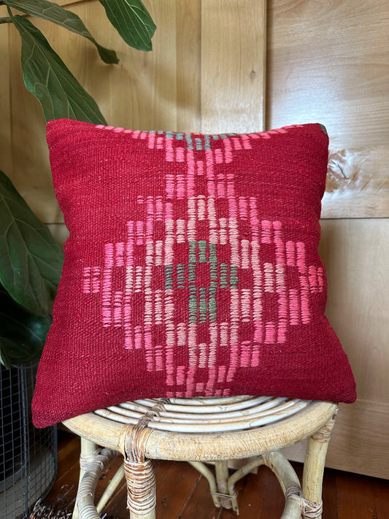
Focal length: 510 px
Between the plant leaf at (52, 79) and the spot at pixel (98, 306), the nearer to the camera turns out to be the spot at pixel (98, 306).
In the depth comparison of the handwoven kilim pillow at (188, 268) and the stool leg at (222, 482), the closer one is the handwoven kilim pillow.
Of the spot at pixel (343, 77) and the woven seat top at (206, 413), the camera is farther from the spot at pixel (343, 77).
